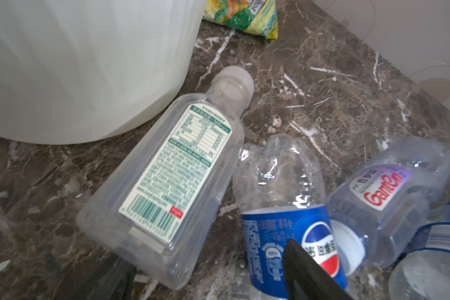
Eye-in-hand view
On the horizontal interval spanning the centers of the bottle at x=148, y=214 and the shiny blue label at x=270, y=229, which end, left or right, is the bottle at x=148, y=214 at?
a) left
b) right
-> a) left
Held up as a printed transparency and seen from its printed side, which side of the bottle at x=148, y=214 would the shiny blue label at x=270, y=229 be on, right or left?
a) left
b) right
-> b) right
